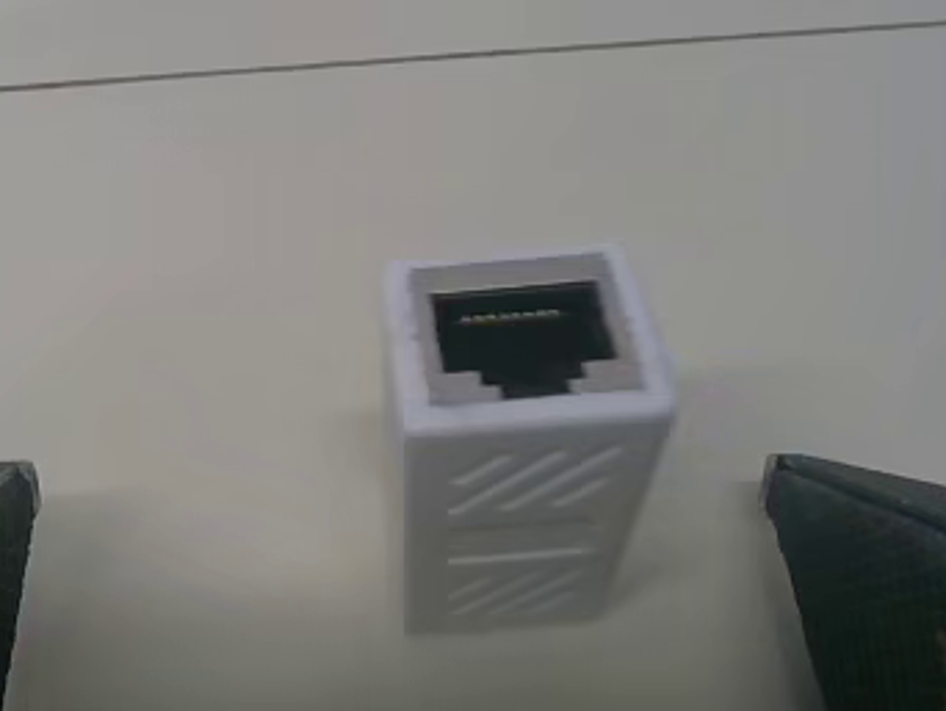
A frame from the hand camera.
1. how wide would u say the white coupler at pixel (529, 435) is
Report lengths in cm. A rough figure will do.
I'd say 2 centimeters.
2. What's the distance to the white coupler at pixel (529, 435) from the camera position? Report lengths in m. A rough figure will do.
About 0.09 meters.
